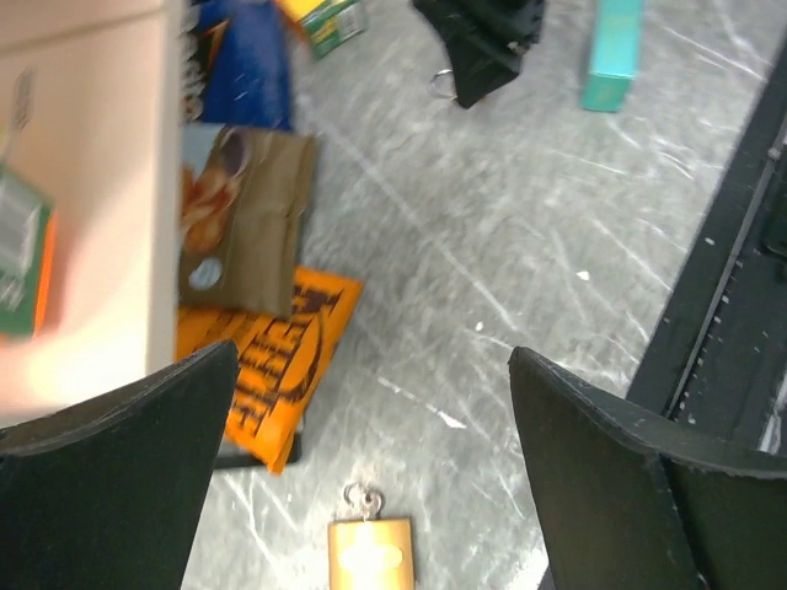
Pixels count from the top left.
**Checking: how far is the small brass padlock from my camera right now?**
36.9 cm

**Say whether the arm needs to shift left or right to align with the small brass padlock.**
left

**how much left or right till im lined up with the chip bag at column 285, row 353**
left: 8.0 cm

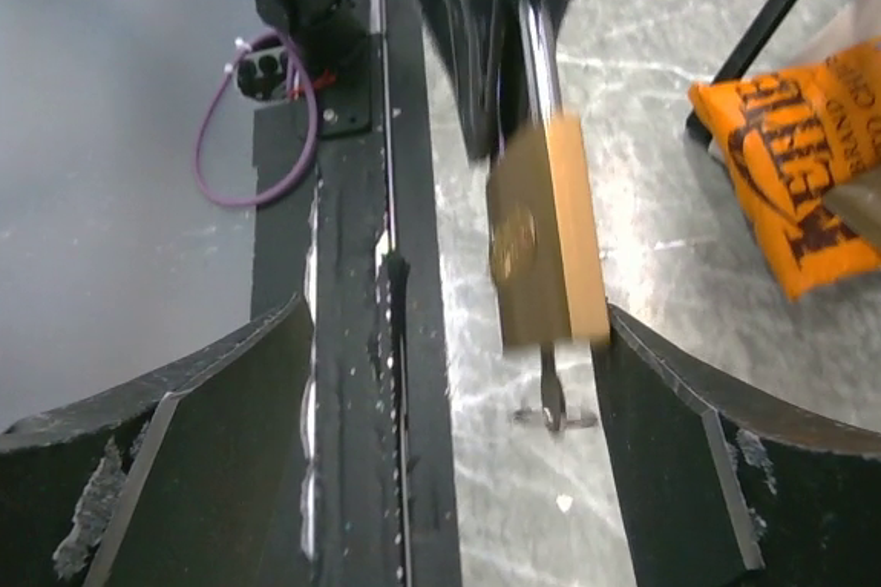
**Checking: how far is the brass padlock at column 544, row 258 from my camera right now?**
12.9 cm

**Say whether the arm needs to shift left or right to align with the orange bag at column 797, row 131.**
right

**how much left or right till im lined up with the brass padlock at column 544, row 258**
right: 2.1 cm

